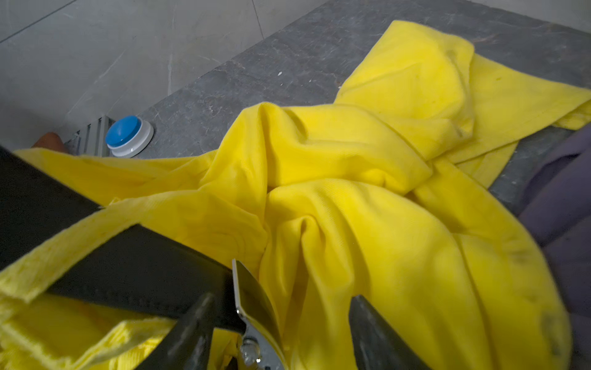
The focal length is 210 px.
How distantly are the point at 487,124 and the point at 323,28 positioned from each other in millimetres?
355

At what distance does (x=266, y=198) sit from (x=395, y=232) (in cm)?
11.0

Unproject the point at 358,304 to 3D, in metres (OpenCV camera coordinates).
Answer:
(0.030, 0.046, 0.085)

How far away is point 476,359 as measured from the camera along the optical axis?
0.391 feet

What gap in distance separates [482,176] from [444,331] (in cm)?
15.7

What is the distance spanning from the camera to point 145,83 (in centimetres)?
50.5

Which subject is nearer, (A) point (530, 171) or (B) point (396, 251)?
(B) point (396, 251)

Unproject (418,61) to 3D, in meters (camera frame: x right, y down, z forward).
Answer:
(0.148, -0.127, 0.228)

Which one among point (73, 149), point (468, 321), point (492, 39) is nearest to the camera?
point (468, 321)

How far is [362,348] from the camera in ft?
0.257

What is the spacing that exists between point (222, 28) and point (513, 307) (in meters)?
0.634

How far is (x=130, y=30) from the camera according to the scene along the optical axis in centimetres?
43.3

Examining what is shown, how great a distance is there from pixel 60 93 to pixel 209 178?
509 mm

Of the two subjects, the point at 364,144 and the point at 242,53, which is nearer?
the point at 364,144

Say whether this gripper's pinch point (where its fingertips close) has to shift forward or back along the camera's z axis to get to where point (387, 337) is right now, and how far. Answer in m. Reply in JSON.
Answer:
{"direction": "back", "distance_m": 0.026}

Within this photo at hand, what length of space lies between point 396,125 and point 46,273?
0.248 meters

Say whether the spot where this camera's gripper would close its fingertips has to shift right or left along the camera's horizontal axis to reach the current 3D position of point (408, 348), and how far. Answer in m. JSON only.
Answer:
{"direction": "right", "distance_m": 0.039}

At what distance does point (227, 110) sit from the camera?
1.268ft

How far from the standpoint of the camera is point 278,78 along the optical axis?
15.43 inches

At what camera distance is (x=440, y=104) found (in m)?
0.212

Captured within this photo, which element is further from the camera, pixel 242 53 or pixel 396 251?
pixel 242 53

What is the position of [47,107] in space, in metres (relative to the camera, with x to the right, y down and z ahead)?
(-0.521, -0.160, 0.453)

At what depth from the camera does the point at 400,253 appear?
0.472 ft

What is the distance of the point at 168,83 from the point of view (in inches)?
20.69

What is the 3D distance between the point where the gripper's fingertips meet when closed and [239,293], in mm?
23

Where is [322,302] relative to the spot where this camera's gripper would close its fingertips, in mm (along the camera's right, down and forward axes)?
(25, 25, 49)

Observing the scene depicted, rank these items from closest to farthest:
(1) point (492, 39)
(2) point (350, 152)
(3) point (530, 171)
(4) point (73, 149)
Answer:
1. (2) point (350, 152)
2. (3) point (530, 171)
3. (1) point (492, 39)
4. (4) point (73, 149)
